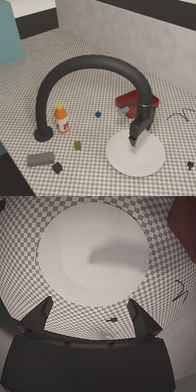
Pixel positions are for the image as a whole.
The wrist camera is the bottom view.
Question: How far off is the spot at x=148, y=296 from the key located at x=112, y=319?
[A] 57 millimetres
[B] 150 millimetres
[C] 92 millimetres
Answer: [B] 150 millimetres

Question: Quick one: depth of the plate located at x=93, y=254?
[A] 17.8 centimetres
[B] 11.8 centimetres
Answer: [A] 17.8 centimetres

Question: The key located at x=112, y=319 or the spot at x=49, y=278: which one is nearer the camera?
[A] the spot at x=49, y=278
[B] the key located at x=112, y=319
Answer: [A] the spot at x=49, y=278

